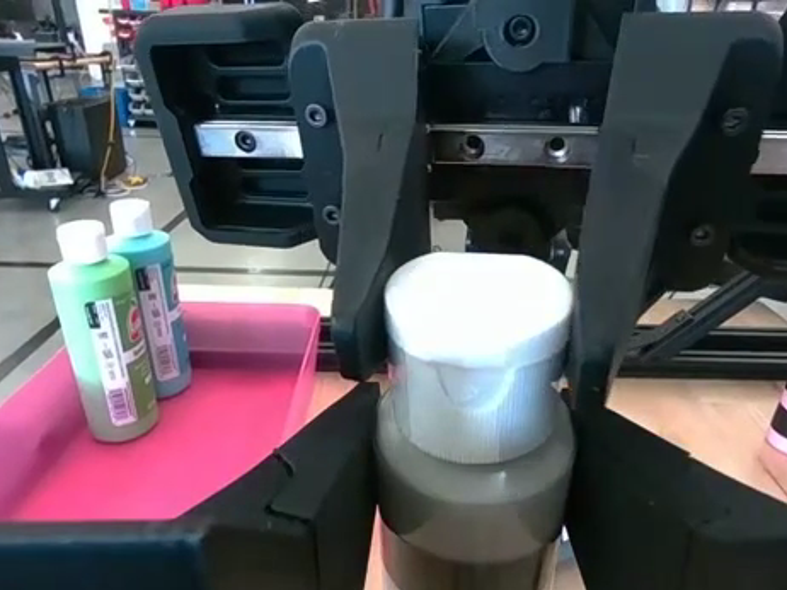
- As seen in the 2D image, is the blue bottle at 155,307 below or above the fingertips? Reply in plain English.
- The blue bottle at 155,307 appears above the fingertips in the 2D image.
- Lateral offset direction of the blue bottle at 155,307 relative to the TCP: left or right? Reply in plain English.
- To bring the tool in line with the blue bottle at 155,307, nudge it left.
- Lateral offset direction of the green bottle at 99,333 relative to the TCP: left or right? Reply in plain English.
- To bring the tool in line with the green bottle at 99,333, nudge it left.
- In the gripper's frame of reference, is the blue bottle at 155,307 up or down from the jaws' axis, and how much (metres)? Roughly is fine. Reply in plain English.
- In the gripper's frame, the vertical correction needed to align with the blue bottle at 155,307 is 0.09 m down.
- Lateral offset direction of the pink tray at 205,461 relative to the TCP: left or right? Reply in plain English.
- To bring the tool in line with the pink tray at 205,461, nudge it left.
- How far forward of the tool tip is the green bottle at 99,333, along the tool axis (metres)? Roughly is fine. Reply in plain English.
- Looking down the gripper's axis, the fingertips are behind the green bottle at 99,333 by 0.25 m.
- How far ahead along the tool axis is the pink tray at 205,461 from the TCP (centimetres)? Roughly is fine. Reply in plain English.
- The approach-axis offset between the TCP and the pink tray at 205,461 is 24 cm.
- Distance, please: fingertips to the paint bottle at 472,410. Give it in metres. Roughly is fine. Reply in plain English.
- The distance separating the paint bottle at 472,410 from the fingertips is 0.04 m.
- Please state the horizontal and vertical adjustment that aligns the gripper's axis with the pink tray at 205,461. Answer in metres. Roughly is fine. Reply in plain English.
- The alignment correction needed for the pink tray at 205,461 in the gripper's frame is 0.16 m left and 0.18 m down.
